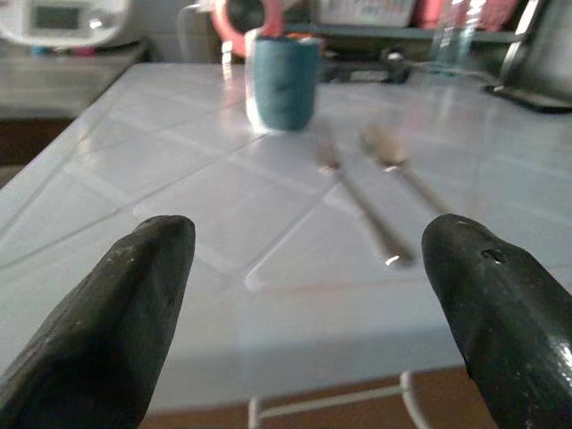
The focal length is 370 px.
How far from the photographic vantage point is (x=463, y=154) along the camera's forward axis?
388mm

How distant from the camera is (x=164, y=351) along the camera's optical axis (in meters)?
0.081

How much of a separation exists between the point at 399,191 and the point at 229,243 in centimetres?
15.4

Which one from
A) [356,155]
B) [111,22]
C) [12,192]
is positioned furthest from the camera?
[111,22]

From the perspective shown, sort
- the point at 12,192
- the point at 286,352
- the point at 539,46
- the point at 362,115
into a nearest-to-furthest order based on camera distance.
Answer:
the point at 286,352
the point at 12,192
the point at 362,115
the point at 539,46

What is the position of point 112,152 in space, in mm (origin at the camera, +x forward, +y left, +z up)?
(345, 168, 57)

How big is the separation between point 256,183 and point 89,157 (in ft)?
0.525

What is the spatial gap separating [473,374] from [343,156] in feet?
0.985

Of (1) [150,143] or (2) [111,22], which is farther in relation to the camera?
(2) [111,22]

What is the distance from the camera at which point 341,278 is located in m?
0.205

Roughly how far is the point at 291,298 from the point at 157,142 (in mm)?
258

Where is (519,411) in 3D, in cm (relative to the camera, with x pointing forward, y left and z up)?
(6.2, -4.0, -3.5)

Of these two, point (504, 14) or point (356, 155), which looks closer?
point (356, 155)

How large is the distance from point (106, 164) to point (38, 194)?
0.066m

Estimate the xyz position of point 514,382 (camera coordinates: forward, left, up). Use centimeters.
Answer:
(6.3, -4.0, -3.0)

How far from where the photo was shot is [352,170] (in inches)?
13.19

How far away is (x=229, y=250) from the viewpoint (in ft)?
0.723

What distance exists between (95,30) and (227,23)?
0.959ft

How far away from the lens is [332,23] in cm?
80.8

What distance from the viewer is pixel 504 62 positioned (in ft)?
3.128

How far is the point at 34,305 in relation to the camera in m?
0.174

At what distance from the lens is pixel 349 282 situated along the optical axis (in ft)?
0.660

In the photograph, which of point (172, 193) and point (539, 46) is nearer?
point (172, 193)
